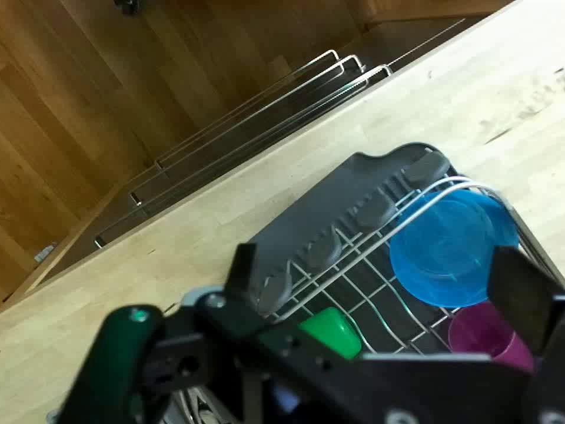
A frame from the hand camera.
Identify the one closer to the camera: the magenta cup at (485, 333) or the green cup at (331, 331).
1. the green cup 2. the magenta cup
1. the green cup
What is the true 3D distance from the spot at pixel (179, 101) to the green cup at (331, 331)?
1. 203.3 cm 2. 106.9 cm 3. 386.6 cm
2. 106.9 cm
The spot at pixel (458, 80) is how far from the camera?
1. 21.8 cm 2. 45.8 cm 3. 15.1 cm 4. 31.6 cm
2. 45.8 cm
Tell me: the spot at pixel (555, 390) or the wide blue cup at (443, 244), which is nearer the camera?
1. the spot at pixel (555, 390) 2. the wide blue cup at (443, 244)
1. the spot at pixel (555, 390)
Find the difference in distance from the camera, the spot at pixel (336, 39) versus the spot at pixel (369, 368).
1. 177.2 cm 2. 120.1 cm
2. 120.1 cm
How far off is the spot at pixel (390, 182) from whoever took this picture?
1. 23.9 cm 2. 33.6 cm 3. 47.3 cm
3. 47.3 cm
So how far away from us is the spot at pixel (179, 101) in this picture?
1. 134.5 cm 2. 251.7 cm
1. 134.5 cm
